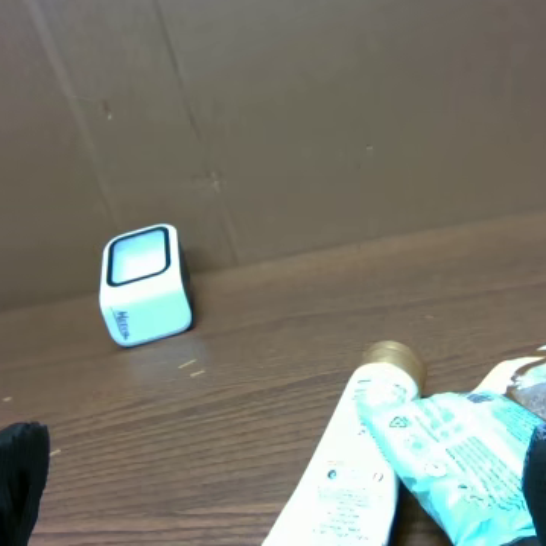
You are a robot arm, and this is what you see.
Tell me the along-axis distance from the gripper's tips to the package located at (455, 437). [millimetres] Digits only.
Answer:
123
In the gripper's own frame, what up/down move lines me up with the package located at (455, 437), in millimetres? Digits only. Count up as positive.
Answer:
-111
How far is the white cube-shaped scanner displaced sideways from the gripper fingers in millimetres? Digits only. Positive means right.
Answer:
-148
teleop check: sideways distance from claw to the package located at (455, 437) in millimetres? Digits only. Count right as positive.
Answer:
88
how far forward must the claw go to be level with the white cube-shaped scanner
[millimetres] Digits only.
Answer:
386
